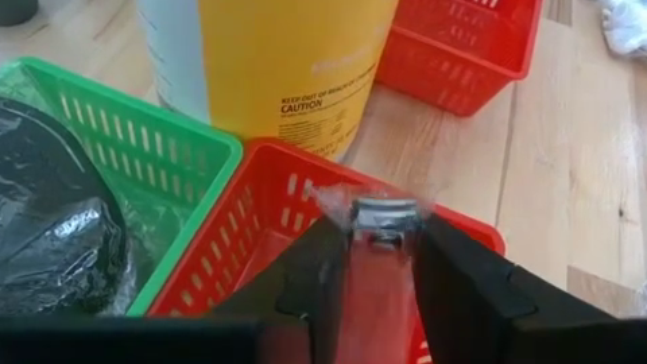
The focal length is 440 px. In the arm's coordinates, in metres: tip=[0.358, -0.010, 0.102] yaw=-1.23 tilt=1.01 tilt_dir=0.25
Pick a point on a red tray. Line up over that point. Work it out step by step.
Red tray: at (465, 26)
Spot straight below the gripper: (384, 228)
Error right in the picture ≈ 0.104 m
Error up in the picture ≈ 0.244 m
Picture right, in the arm's axes = (cos(yaw), sin(yaw)) = (cos(-1.23), sin(-1.23)) = (0.334, -0.942)
Picture up, in the arm's axes = (-sin(yaw), cos(yaw)) = (0.942, 0.334)
Move = error right × picture right + error up × picture up = 0.104 × (0.334, -0.942) + 0.244 × (0.942, 0.334) = (0.265, -0.016) m
New position = tip + move = (0.358, -0.010) + (0.265, -0.016) = (0.623, -0.026) m
Distance to move = √(0.265² + (-0.016)²) = 0.265 m
Lined up already (within 0.02 m)? 0.265 ≥ 0.02, so no
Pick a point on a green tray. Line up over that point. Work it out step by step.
Green tray: at (166, 159)
Spot straight below the gripper: (384, 228)
Error right in the picture ≈ -0.084 m
Error up in the picture ≈ 0.072 m
Picture right, in the arm's axes = (cos(yaw), sin(yaw)) = (cos(-1.23), sin(-1.23)) = (0.334, -0.942)
Picture up, in the arm's axes = (-sin(yaw), cos(yaw)) = (0.942, 0.334)
Move = error right × picture right + error up × picture up = -0.084 × (0.334, -0.942) + 0.072 × (0.942, 0.334) = (0.040, 0.103) m
New position = tip + move = (0.358, -0.010) + (0.040, 0.103) = (0.398, 0.093) m
Distance to move = √(0.040² + 0.103²) = 0.110 m
Lined up already (within 0.02 m)? 0.110 ≥ 0.02, so no
